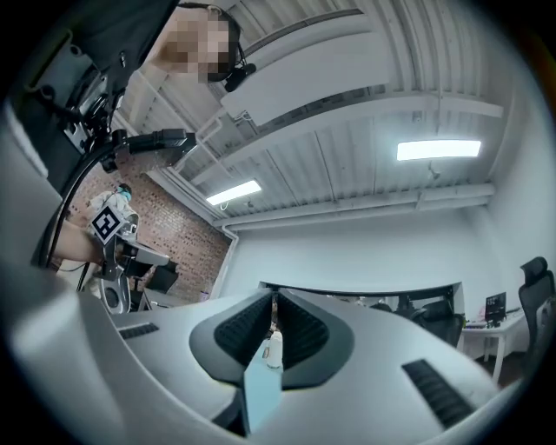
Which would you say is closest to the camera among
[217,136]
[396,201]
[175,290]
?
[396,201]

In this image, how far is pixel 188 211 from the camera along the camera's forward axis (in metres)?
2.526

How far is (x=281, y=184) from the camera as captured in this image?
224.3cm

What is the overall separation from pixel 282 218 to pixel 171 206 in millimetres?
2247

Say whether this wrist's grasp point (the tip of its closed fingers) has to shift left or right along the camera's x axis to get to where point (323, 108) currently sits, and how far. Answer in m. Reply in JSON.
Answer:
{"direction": "right", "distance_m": 0.486}

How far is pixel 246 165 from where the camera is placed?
2.016m

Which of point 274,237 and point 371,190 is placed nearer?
point 371,190

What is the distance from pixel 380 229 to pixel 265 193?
217.5cm

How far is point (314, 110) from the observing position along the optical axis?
114.4 cm

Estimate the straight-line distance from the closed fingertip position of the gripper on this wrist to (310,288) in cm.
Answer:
220.7

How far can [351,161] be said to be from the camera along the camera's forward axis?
5.196 ft

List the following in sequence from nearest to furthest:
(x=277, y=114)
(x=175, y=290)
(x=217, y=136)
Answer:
(x=277, y=114), (x=217, y=136), (x=175, y=290)

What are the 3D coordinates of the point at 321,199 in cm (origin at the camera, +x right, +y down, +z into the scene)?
(80.6, -34.1, 234.5)

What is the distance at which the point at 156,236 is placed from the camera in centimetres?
186.7

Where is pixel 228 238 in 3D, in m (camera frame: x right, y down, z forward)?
(-1.349, 0.566, 3.399)

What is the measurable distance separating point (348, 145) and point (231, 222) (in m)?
2.558

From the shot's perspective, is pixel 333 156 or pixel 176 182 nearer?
pixel 333 156

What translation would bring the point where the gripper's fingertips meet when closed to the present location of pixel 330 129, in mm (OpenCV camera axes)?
(637, -1111, 1212)

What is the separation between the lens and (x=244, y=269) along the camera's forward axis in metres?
2.718

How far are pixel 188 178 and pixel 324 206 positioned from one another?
9.146ft

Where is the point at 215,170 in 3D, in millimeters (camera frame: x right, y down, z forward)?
(-983, -738, 1871)

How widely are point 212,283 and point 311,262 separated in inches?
93.81

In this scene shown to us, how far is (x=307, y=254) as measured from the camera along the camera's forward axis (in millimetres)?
2314

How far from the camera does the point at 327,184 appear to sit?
80.13 inches

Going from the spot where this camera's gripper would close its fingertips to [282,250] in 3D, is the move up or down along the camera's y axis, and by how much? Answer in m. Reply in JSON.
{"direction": "down", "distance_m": 0.616}

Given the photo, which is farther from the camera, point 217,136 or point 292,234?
point 292,234

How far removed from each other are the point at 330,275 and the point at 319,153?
1.842 metres
